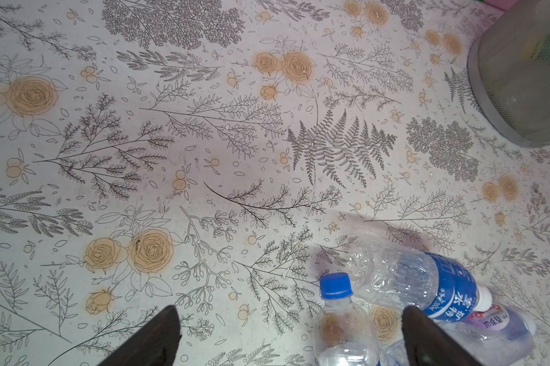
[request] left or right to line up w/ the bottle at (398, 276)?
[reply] right
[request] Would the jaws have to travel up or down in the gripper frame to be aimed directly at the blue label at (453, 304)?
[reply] down
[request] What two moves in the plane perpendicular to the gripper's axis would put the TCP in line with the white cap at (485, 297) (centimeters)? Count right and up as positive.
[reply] [20.7, -12.5]
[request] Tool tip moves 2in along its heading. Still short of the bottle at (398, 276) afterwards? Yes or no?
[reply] Yes.
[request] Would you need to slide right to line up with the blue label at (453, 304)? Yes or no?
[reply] Yes.
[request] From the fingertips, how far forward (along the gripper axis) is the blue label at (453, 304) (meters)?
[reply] 0.086
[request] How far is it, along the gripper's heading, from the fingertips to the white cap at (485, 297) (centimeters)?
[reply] 10.7
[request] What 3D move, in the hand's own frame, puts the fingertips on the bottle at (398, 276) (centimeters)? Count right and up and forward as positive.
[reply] [9.8, -8.0, 9.3]
